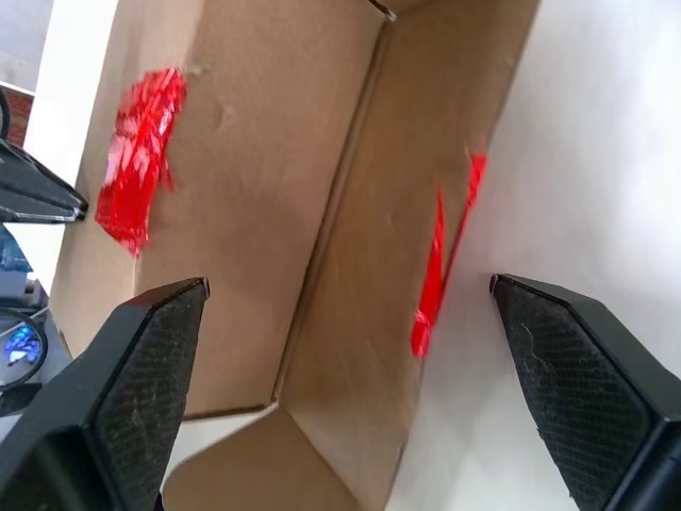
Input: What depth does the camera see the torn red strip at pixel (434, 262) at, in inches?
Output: Its depth is about 3.7 inches.
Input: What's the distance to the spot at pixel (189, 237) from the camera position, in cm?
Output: 10.9 centimetres, roughly.
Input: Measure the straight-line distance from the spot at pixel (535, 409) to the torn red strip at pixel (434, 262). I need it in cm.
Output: They're about 3.6 centimetres apart.
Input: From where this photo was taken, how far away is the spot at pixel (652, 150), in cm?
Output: I'd say 8.8 centimetres.
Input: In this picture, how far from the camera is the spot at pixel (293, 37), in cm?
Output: 11.4 centimetres.
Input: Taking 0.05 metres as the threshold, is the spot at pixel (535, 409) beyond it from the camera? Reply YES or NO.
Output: YES
